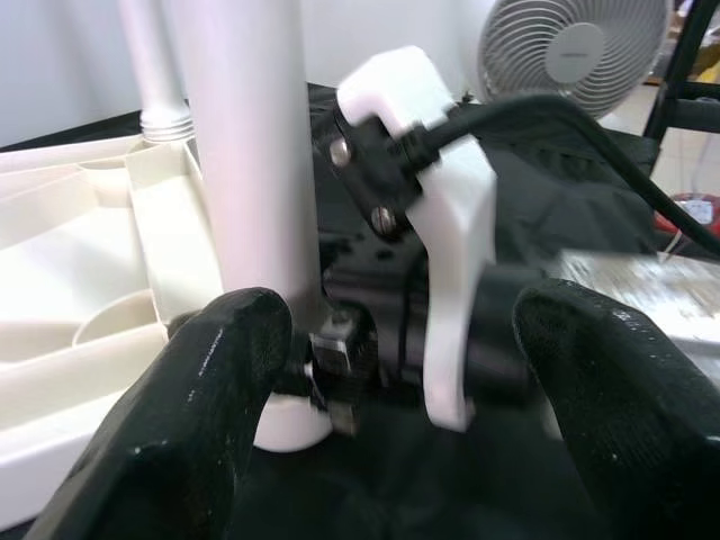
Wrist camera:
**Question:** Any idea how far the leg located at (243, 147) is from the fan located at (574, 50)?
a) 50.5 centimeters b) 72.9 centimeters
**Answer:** a

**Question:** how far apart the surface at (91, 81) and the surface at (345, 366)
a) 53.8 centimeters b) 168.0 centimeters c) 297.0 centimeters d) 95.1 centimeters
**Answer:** a

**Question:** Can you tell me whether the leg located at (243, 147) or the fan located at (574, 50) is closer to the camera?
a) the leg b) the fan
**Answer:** a

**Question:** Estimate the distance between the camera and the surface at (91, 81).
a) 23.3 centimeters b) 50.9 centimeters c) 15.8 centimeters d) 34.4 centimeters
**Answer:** b

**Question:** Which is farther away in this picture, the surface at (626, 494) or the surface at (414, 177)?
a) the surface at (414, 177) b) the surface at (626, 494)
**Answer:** a

